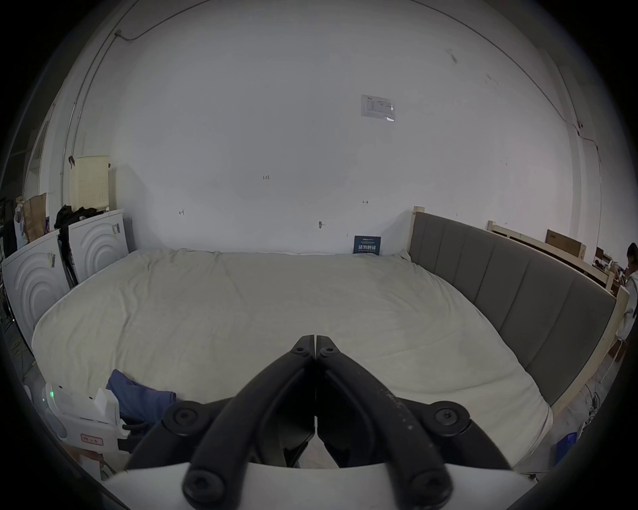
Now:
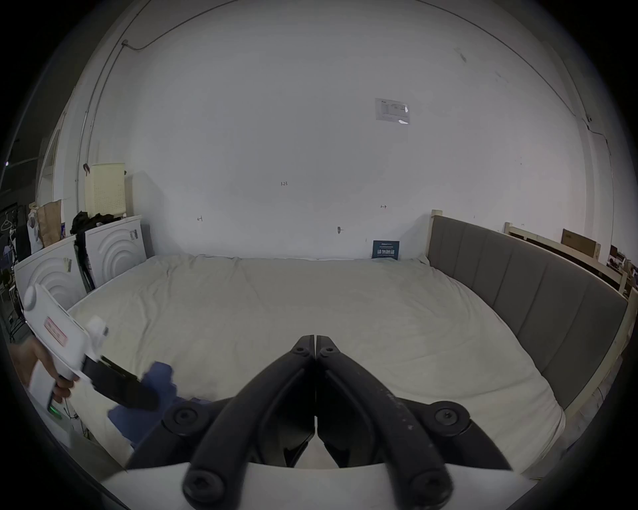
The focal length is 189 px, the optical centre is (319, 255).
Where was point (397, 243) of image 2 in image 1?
[378, 239]
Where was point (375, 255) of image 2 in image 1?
[356, 250]
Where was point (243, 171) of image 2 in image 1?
[226, 165]
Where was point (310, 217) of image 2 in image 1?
[292, 212]
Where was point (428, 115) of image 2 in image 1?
[414, 113]
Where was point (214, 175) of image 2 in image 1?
[197, 168]
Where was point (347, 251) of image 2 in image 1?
[329, 246]
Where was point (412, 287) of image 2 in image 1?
[392, 282]
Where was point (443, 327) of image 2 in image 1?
[423, 321]
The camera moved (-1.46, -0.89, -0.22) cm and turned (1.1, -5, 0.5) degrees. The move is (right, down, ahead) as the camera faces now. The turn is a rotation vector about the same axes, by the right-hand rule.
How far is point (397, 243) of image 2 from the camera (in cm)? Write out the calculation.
In image 1: (378, 239)
Lens distortion: small
Without the rotation = (378, 239) rotated by (-1.1, 5, -0.5) degrees = (396, 242)
Shift in x = 396 - 397 = -1 px, too small to triangulate
Depth by eye ~ 115.1 cm
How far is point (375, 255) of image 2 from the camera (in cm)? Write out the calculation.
In image 1: (356, 250)
Lens distortion: small
Without the rotation = (356, 250) rotated by (-1.1, 5, -0.5) degrees = (373, 253)
Shift in x = 373 - 375 = -2 px, too small to triangulate
Depth by eye ~ 118.1 cm
